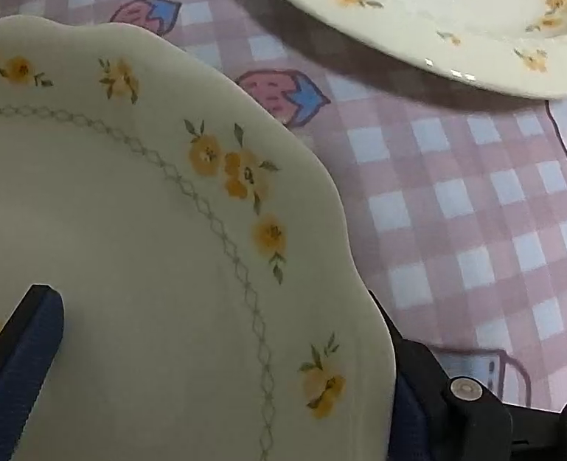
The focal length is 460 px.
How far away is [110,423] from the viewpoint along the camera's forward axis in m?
0.10

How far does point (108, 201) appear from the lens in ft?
0.40

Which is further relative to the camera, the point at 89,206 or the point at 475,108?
the point at 475,108

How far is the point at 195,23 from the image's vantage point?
163 millimetres

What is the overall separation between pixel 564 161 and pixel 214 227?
139 mm

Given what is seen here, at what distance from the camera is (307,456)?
0.09 metres

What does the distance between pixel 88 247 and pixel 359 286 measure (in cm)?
7.5

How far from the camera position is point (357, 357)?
0.09 meters

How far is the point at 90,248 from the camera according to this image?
11.9 cm

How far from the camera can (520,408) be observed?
7.8 cm

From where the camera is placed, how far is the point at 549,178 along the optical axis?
15.2 cm

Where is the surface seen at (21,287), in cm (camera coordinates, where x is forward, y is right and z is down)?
(11.5, -7.4, 1.8)

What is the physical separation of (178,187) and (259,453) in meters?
0.07

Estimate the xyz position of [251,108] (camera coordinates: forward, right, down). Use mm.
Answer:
(108, -8, -29)

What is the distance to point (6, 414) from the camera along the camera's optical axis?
69mm

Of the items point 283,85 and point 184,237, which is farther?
point 283,85

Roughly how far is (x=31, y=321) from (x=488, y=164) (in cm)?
15.0

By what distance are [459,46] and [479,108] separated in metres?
0.04

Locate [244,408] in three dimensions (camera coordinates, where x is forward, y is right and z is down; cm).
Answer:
(10.3, -0.8, 4.3)

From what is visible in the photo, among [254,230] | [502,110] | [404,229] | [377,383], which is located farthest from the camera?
[502,110]

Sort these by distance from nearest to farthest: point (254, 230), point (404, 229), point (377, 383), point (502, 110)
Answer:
point (377, 383), point (254, 230), point (404, 229), point (502, 110)

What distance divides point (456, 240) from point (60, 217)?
0.12m

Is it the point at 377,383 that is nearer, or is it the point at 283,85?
the point at 377,383
